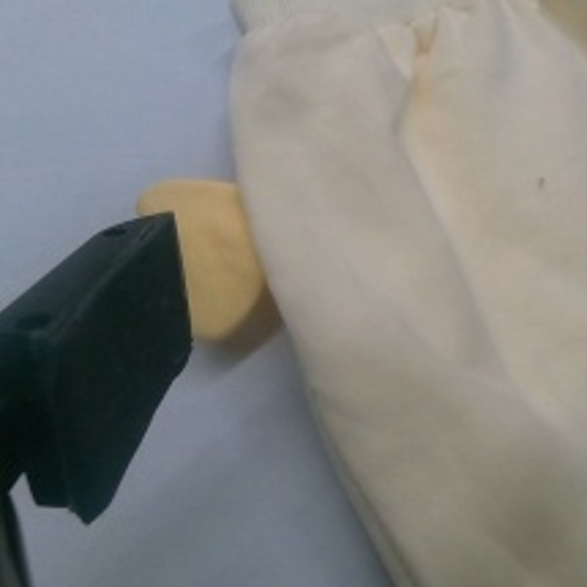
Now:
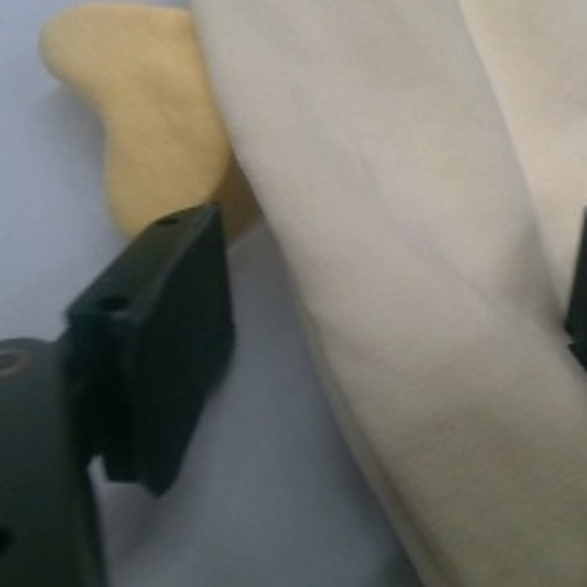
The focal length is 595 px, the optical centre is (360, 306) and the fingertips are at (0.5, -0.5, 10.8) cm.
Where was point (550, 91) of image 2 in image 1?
[482, 229]
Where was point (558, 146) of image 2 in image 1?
[491, 265]
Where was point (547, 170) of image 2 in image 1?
[489, 283]
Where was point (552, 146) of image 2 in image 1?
[487, 265]
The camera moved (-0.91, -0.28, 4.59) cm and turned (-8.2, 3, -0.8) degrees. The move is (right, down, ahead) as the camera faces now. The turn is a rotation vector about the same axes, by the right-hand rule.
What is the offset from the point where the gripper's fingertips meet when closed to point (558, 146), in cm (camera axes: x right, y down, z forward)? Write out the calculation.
In image 1: (491, 265)
Lens distortion: small
With the camera's turn undone = (491, 265) rotated by (8.2, -3, 0.8) degrees = (462, 180)
Shift in x = 462 - 558 = -96 px
Pixels from centre = 462 - 360 = 102 px
Depth = (focal length · move right - pixels from centre · move ahead) / shift = (595 · (-0.91) - 102 · 4.59) / (-96) = (-541.45 - 468.18) / (-96) = -1009.63 / (-96) = 10.5 cm
Right of the camera = (x - centre x) · depth / focal length = (558 - 360) · 10.5 / 595 = 3.5 cm
Down from the camera = (y - centre y) · depth / focal length = (146 - 306) · 10.5 / 595 = -2.8 cm
Offset = (right, down, depth) - fingertips = (3.5, -2.8, 10.5) - (0.5, -0.5, 10.8) = (3.0, -2.3, -0.3) cm
Between the fingers? no
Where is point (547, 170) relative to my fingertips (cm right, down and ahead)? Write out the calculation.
In image 1: (489, 283)
Lens distortion: small
With the camera's turn undone = (489, 283) rotated by (8.2, -3, 0.8) degrees = (459, 199)
Shift in x = 459 - 547 = -88 px
Pixels from centre = 459 - 360 = 99 px
Depth = (focal length · move right - pixels from centre · move ahead) / shift = (595 · (-0.91) - 99 · 4.59) / (-88) = (-541.45 - 454.41) / (-88) = -995.86 / (-88) = 11.3 cm
Right of the camera = (x - centre x) · depth / focal length = (547 - 360) · 11.3 / 595 = 3.6 cm
Down from the camera = (y - centre y) · depth / focal length = (170 - 306) · 11.3 / 595 = -2.6 cm
Offset = (right, down, depth) - fingertips = (3.6, -2.6, 11.3) - (0.5, -0.5, 10.8) = (3.1, -2.1, 0.5) cm
Between the fingers? no
